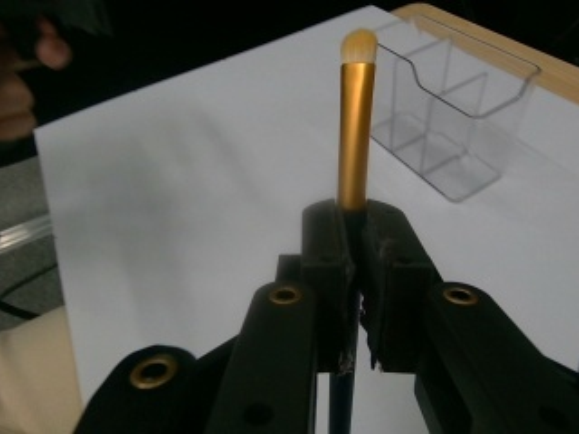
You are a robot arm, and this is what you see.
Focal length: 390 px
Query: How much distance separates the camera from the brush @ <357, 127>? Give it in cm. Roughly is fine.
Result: 8 centimetres
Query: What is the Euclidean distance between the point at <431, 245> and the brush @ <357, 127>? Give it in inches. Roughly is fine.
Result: 10 inches
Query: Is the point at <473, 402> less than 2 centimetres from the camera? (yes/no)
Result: No
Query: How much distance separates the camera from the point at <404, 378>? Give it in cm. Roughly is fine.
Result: 24 centimetres
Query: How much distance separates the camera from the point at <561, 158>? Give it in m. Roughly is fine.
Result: 0.34 metres
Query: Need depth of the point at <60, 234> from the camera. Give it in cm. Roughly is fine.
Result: 37 centimetres
